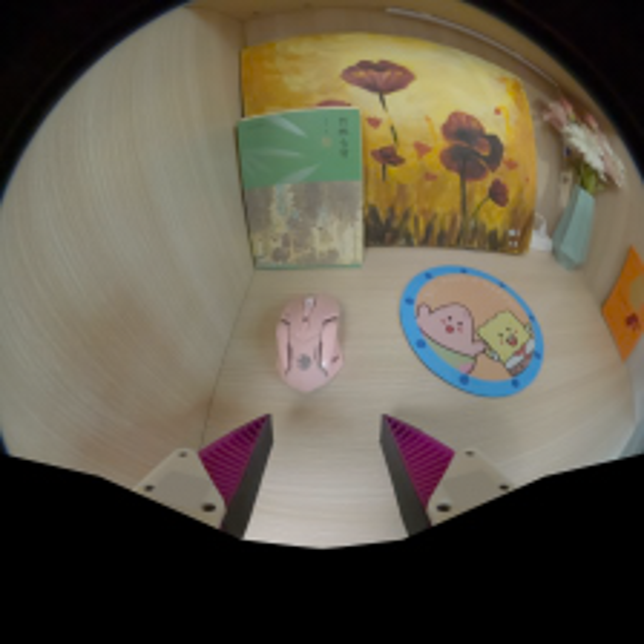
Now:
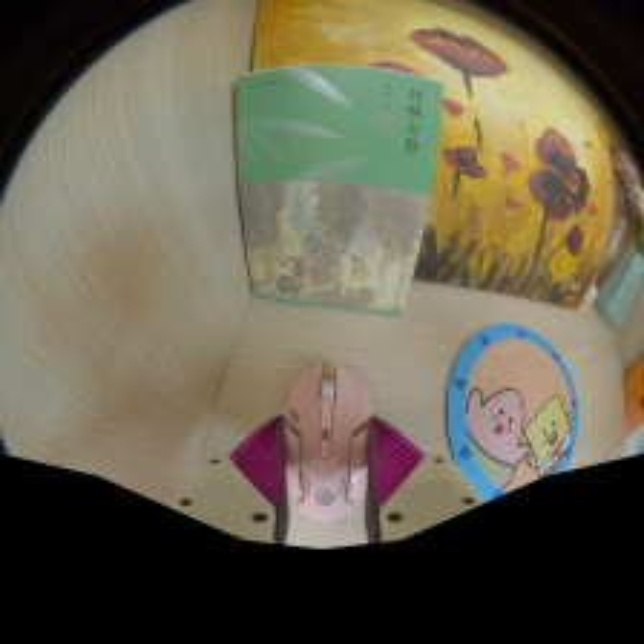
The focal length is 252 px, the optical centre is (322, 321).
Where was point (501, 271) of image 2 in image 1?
[436, 228]
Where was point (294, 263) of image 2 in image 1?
[282, 238]
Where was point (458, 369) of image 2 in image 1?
[406, 292]
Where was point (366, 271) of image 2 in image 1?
[330, 237]
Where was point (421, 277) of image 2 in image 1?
[374, 242]
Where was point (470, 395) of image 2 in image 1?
[418, 307]
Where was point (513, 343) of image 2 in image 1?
[455, 276]
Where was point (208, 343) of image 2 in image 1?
[228, 286]
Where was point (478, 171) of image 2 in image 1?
[398, 160]
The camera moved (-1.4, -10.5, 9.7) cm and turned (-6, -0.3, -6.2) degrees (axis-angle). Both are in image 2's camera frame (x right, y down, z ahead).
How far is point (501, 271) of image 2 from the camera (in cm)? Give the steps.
In image 1: (436, 228)
Lens distortion: too large to triangulate
Depth ≈ 24.4 cm
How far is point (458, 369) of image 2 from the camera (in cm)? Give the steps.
In image 1: (406, 292)
Lens distortion: too large to triangulate
Depth ≈ 21.7 cm
